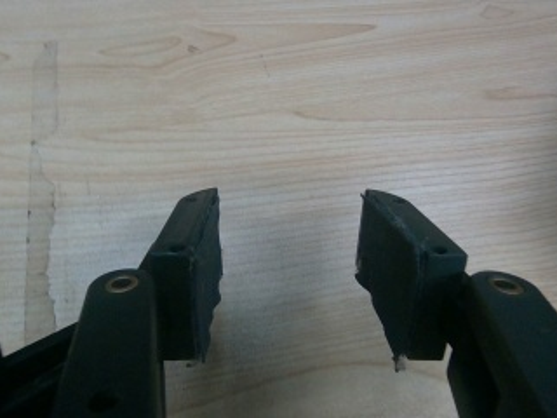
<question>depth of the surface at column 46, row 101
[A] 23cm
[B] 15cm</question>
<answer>B</answer>
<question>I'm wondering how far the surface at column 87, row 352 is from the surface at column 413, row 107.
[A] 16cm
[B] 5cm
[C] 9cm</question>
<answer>A</answer>
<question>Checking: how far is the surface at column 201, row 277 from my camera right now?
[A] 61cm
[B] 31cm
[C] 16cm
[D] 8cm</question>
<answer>D</answer>
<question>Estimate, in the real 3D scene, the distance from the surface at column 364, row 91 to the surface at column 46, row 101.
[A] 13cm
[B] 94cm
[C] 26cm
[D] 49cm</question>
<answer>A</answer>
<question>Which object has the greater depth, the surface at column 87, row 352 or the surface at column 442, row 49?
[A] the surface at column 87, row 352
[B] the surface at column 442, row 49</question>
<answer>B</answer>
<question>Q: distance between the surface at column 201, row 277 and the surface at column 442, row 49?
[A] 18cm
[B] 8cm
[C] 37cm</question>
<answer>A</answer>
